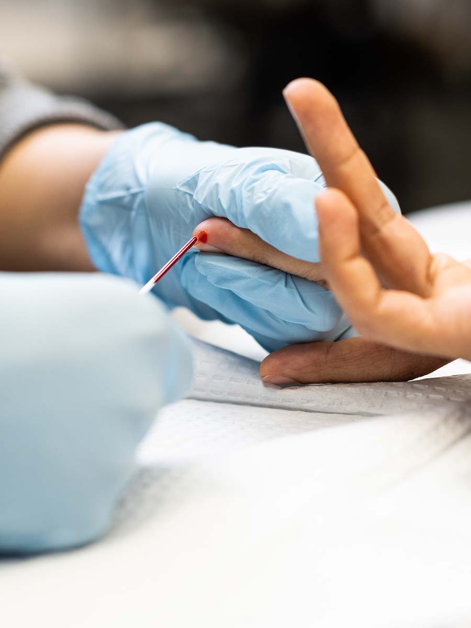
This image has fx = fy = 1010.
**Report the depth value at the blue nitrile glove @ (195, 192).**
Roughly 392 millimeters from the viewpoint.

